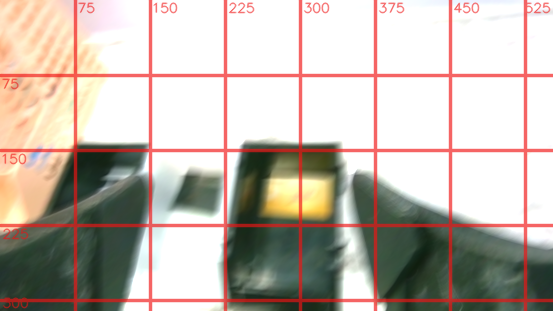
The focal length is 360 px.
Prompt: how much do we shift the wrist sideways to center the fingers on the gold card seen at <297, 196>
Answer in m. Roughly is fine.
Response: 0.05 right

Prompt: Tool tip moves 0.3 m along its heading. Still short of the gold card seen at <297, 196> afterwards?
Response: No

